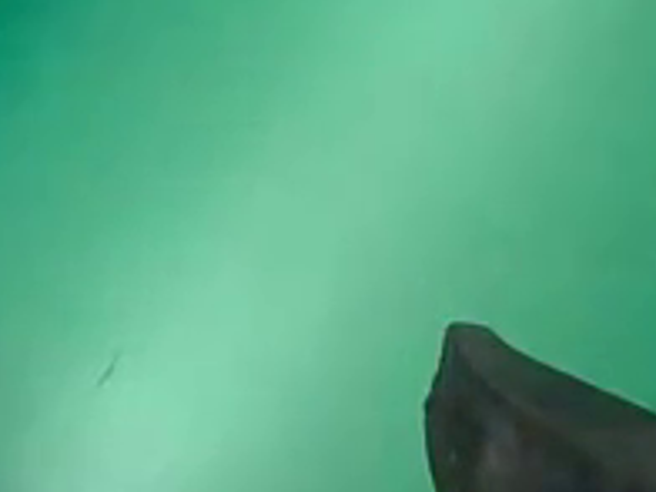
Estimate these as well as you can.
distance from camera to the surface at column 567, row 142 in inches?
roughly 15.3 inches
distance from camera to the surface at column 28, row 68 in inches?
roughly 15.7 inches
distance from camera to the surface at column 436, row 420 in inches?
roughly 4.3 inches
distance from camera to the surface at column 155, row 108 in inches?
roughly 15.5 inches
